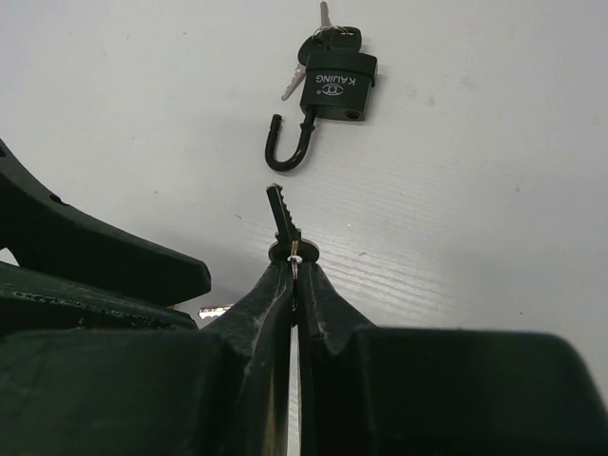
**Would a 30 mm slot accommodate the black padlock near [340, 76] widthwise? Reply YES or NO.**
NO

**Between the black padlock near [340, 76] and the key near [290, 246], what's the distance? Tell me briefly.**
Looks like 194 mm.

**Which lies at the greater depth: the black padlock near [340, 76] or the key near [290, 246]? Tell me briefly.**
Looks like the black padlock.

